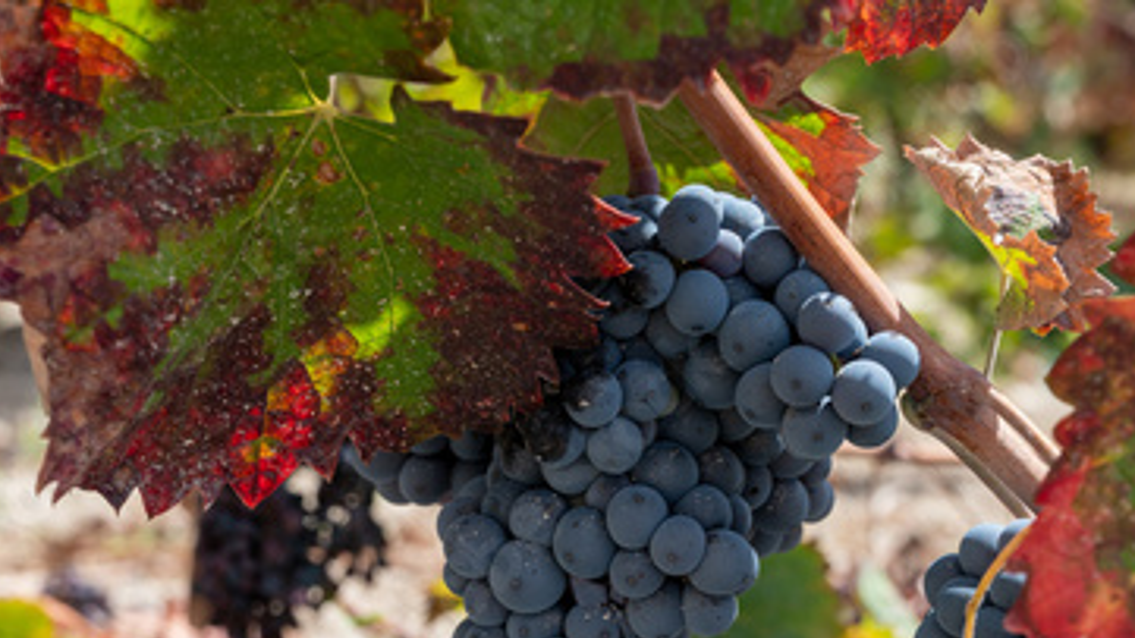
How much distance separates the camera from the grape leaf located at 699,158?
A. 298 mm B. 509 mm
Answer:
B.
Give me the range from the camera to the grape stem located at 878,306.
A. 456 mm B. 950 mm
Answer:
A.
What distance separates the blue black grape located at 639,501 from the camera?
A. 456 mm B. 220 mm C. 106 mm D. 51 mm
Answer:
A.
